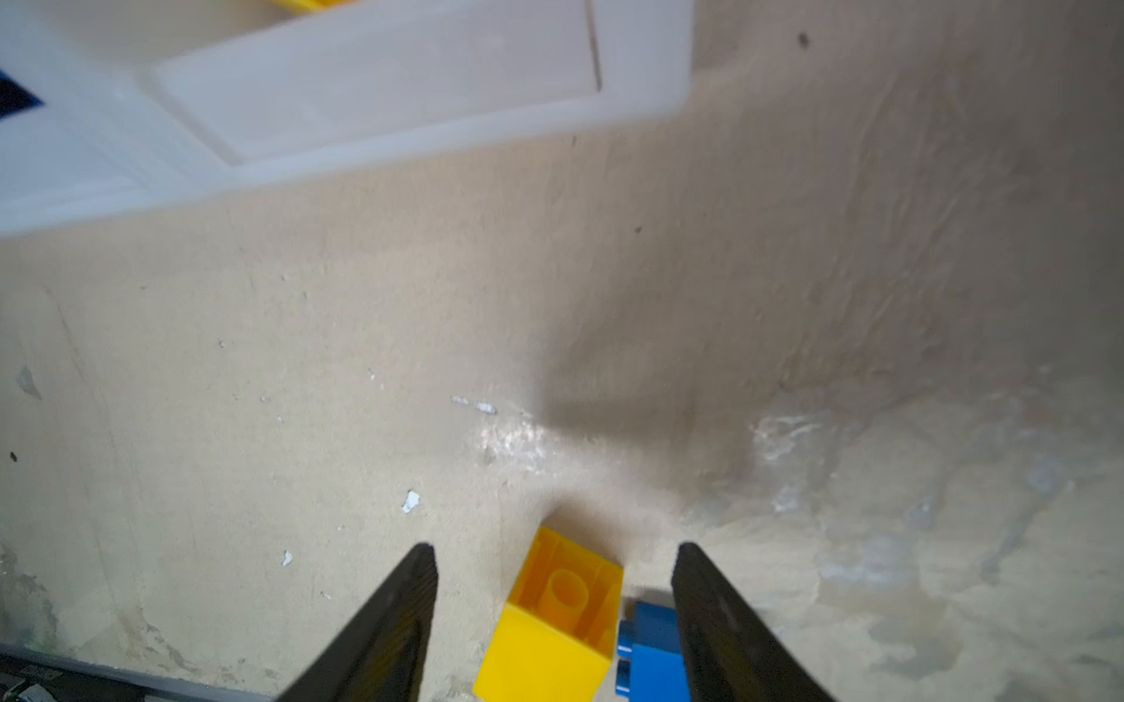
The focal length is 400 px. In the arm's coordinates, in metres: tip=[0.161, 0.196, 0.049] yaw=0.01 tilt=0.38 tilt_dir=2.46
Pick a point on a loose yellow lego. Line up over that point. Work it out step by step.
Loose yellow lego: pixel (559, 626)
Spot straight below the gripper: (585, 482)
Error right in the picture ≈ 0.000 m
Error up in the picture ≈ -0.025 m
Picture right, in the arm's axes = (cos(yaw), sin(yaw)) = (cos(0.01), sin(0.01)) = (1.000, 0.010)
Picture up, in the arm's axes = (-sin(yaw), cos(yaw)) = (-0.010, 1.000)
Move = error right * picture right + error up * picture up = 0.000 * (1.000, 0.010) + (-0.025) * (-0.010, 1.000) = (0.000, -0.025) m
New position = tip + move = (0.161, 0.196) + (0.000, -0.025) = (0.161, 0.171) m
Length of the move = sqrt(0.000^2 + (-0.025)^2) = 0.025 m
Lined up before moving (within 0.02 m)? 0.025 >= 0.02, so no
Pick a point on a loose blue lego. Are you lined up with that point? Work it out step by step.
Loose blue lego: pixel (650, 657)
Spot straight below the gripper: (585, 482)
Error right in the picture ≈ 0.024 m
Error up in the picture ≈ -0.043 m
Picture right, in the arm's axes = (cos(yaw), sin(yaw)) = (cos(0.01), sin(0.01)) = (1.000, 0.010)
Picture up, in the arm's axes = (-sin(yaw), cos(yaw)) = (-0.010, 1.000)
Move = error right * picture right + error up * picture up = 0.024 * (1.000, 0.010) + (-0.043) * (-0.010, 1.000) = (0.024, -0.043) m
New position = tip + move = (0.161, 0.196) + (0.024, -0.043) = (0.185, 0.153) m
Length of the move = sqrt(0.024^2 + (-0.043)^2) = 0.049 m
Lined up (within 0.02 m)? 0.049 >= 0.02, so no
